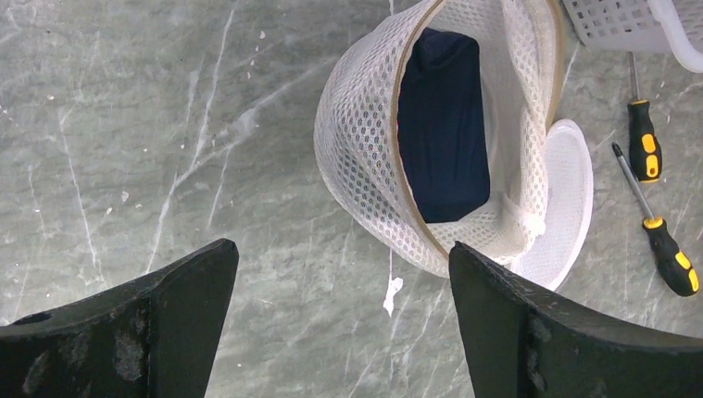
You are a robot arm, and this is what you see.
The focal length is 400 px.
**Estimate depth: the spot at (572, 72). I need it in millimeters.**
Its depth is about 380 mm.

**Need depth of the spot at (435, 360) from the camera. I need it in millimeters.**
That's 358 mm.

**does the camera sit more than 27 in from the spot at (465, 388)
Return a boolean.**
false

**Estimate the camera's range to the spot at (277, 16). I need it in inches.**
Its depth is about 11.2 in.

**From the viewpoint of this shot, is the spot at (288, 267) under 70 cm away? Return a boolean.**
true

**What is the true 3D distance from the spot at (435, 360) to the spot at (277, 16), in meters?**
Somewhere around 0.313 m.

